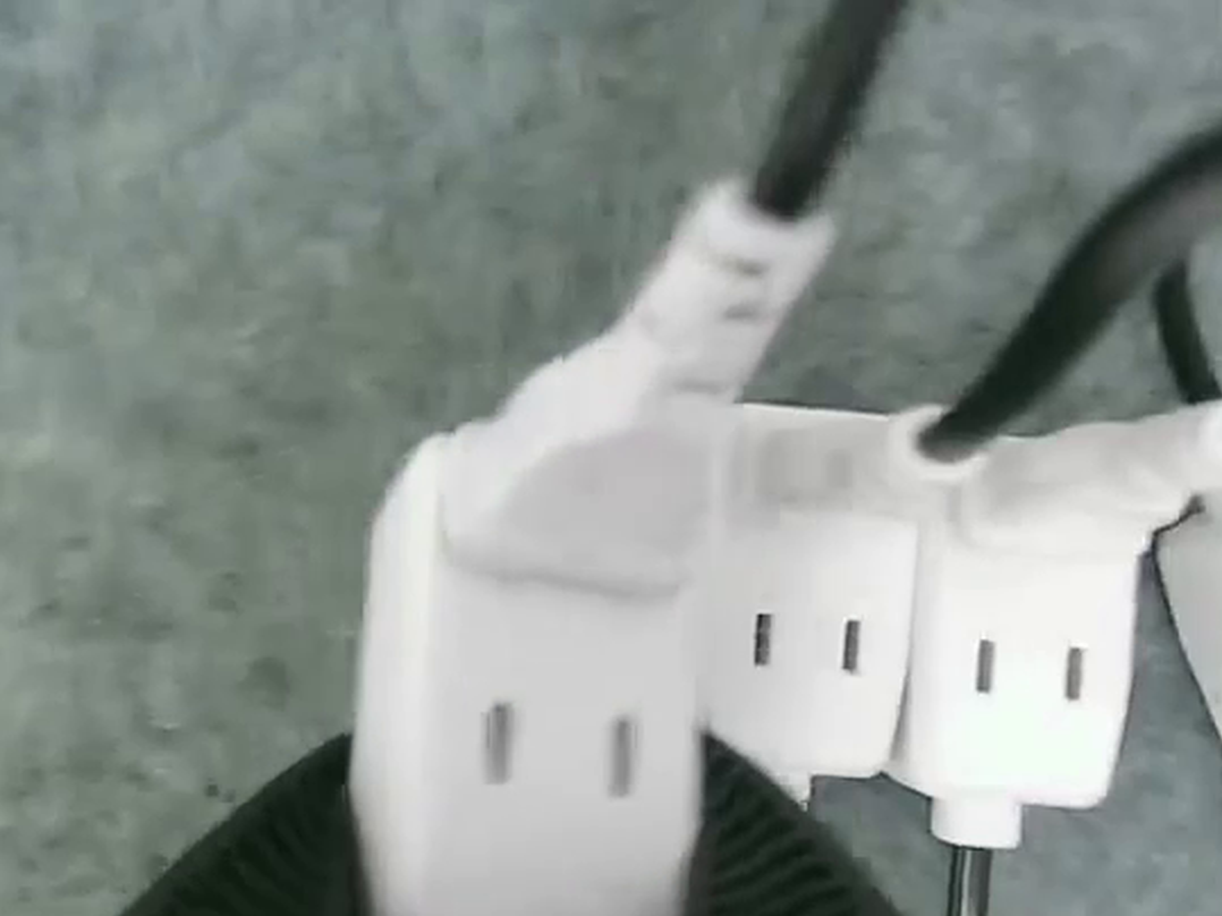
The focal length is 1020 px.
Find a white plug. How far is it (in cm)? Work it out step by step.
Position in the image: (1016, 701)
Edge pixels: (922, 549), (1132, 640)
Span in pixels = sqrt((1132 - 922)**2 + (640 - 549)**2) = 229 px
Real span ~ 2.9 cm
Distance = focal length * real span / span in pixels = 1020 * 2.9 / 229 = 12.9 cm
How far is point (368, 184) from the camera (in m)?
0.151
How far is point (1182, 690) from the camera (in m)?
0.157
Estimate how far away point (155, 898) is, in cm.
8.6
